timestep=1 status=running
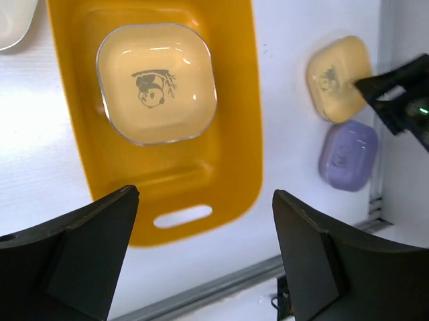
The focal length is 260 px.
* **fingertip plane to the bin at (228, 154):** 18.9 centimetres.
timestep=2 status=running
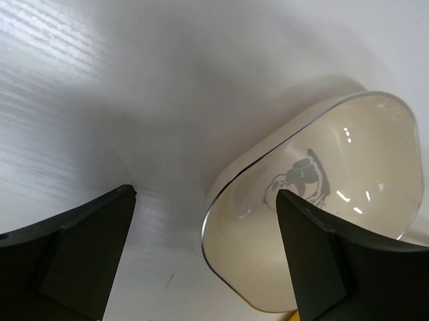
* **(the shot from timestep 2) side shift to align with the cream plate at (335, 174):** 9.3 centimetres to the right.
